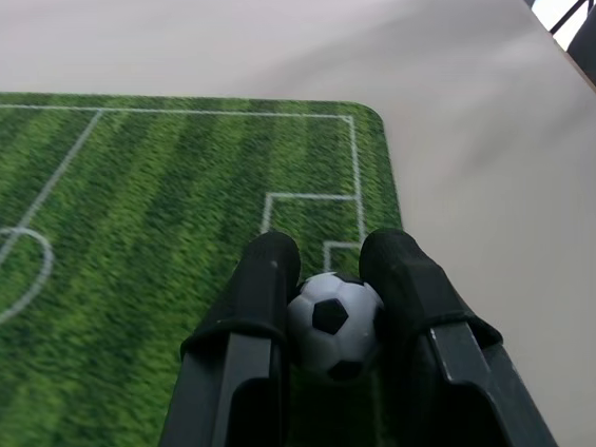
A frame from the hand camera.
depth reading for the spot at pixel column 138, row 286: 11.0 cm.
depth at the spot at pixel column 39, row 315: 10.5 cm.
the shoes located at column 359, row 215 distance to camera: Not visible.
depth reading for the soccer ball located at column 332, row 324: 7.7 cm.
